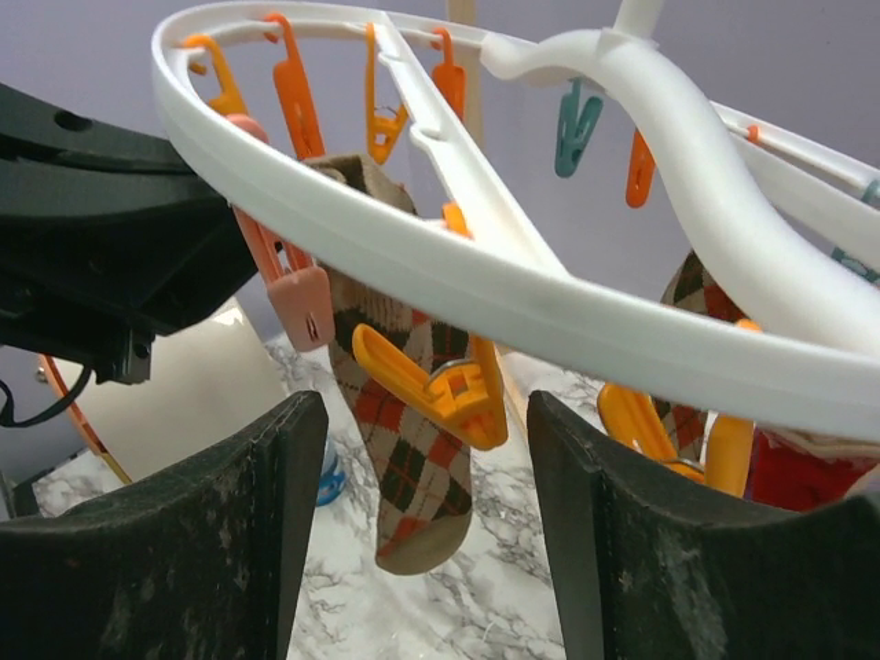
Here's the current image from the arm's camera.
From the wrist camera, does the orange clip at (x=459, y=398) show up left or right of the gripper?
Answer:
right
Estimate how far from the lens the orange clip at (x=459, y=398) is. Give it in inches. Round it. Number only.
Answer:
6
